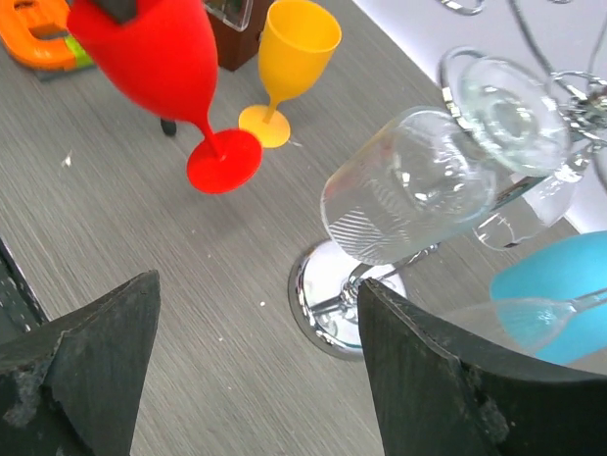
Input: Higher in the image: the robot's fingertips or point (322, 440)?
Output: In the image, the robot's fingertips appear higher than point (322, 440).
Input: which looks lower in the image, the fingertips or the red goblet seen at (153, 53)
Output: In the image, the fingertips appear lower than the red goblet seen at (153, 53).
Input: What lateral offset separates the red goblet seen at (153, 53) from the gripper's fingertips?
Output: Close to 6.5 centimeters to the left.
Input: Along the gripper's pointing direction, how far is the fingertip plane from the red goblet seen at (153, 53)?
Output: Approx. 16.8 centimeters.
